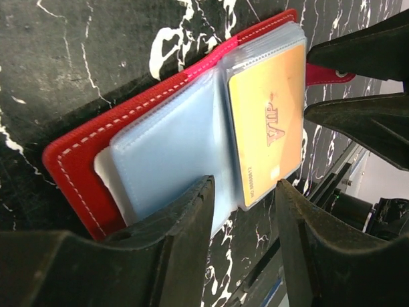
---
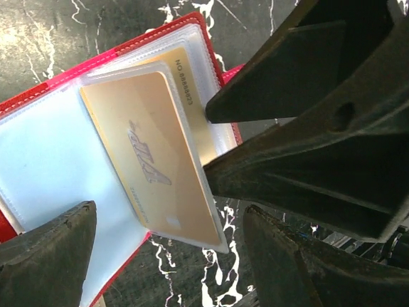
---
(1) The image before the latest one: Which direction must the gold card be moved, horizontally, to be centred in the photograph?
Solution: Left.
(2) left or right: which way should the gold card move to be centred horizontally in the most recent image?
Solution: Right.
